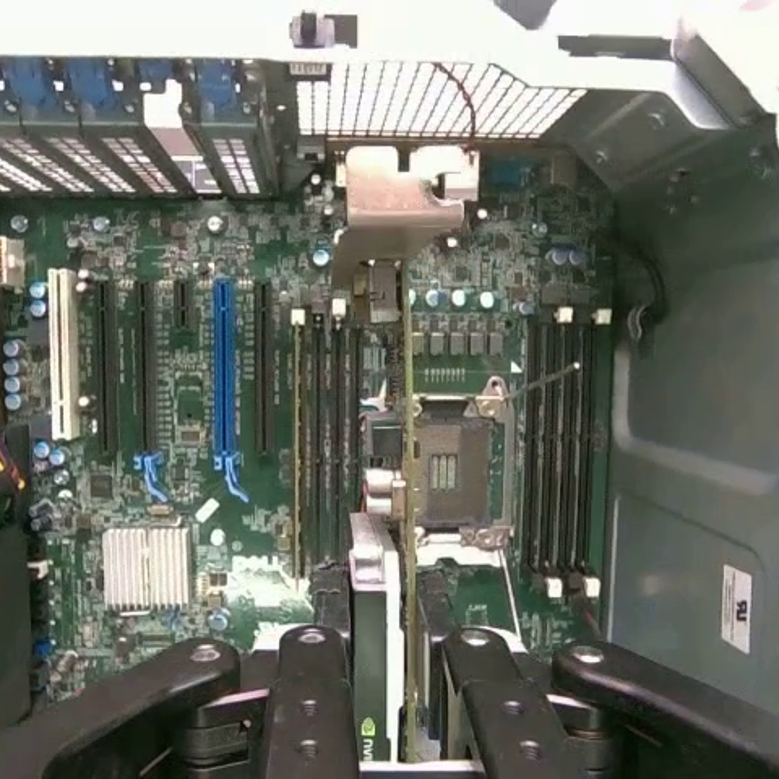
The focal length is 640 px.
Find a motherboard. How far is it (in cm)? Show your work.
Pixel: (205, 396)
Endpoints: (32, 450), (609, 401)
Size in pixels = sqrt((609 - 32)^2 + (450 - 401)^2) = 579 px
Real size: about 30.9 cm
Distance from the camera = focal length * real size / size in pixels = 640 * 30.9 / 579 = 34.2 cm
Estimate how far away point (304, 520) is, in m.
0.341
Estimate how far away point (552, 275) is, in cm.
34.1
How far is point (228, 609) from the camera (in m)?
0.345
